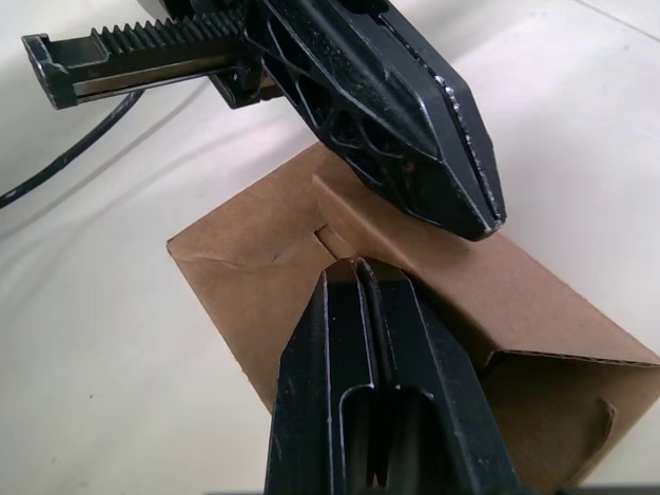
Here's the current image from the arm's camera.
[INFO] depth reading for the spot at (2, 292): 20.1 centimetres.
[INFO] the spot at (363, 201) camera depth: 10.3 centimetres.
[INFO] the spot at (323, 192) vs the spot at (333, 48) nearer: The spot at (333, 48).
